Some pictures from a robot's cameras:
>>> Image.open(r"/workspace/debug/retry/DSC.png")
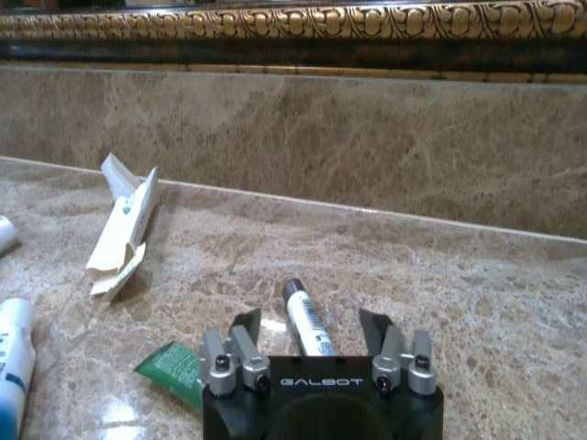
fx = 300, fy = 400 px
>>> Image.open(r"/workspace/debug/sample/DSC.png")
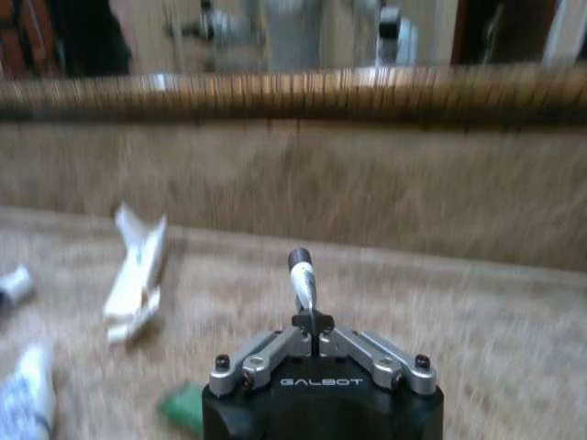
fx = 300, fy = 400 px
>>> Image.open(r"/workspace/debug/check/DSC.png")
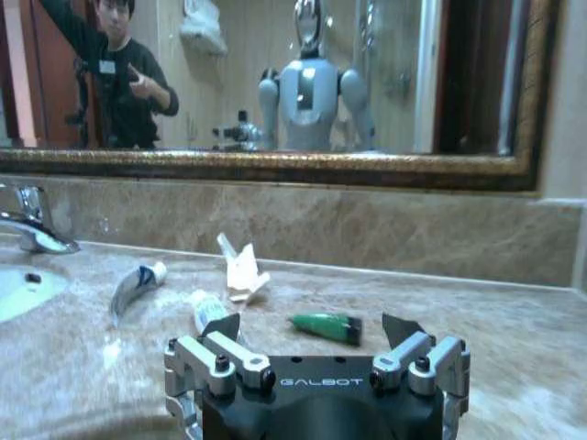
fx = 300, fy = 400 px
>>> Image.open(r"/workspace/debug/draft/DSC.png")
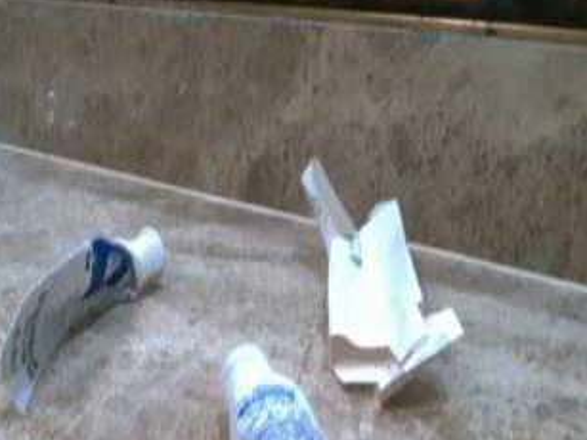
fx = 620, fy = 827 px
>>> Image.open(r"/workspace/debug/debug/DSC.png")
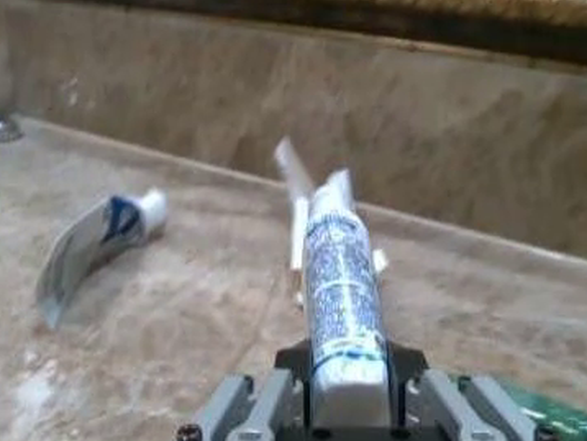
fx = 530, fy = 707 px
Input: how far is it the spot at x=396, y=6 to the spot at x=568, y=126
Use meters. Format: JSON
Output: {"value_m": 0.174}
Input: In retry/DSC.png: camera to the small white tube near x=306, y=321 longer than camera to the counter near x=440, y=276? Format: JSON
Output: {"value": false}
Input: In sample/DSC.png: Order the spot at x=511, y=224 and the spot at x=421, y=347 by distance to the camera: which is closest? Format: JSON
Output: {"value": "spot at x=421, y=347"}
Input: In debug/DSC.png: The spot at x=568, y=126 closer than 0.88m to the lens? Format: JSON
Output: {"value": true}
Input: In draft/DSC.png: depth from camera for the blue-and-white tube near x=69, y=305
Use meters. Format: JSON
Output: {"value_m": 0.353}
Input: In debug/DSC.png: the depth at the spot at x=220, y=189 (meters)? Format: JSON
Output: {"value_m": 0.573}
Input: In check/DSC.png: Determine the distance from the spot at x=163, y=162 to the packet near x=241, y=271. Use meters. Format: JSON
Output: {"value_m": 0.302}
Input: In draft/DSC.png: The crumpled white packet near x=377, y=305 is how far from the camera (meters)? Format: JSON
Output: {"value_m": 0.366}
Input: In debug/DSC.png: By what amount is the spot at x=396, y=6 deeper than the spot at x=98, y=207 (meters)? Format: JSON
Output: {"value_m": 0.087}
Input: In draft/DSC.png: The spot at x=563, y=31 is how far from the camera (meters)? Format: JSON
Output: {"value_m": 0.427}
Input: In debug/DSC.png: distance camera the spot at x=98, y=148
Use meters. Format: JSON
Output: {"value_m": 0.661}
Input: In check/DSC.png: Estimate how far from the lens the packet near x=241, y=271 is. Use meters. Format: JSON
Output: {"value_m": 0.540}
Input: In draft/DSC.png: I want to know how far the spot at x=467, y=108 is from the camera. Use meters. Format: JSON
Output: {"value_m": 0.463}
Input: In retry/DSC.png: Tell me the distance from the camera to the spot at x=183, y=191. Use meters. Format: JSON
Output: {"value_m": 0.439}
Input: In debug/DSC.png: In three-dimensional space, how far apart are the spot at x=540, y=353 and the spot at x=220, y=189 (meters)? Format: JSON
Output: {"value_m": 0.341}
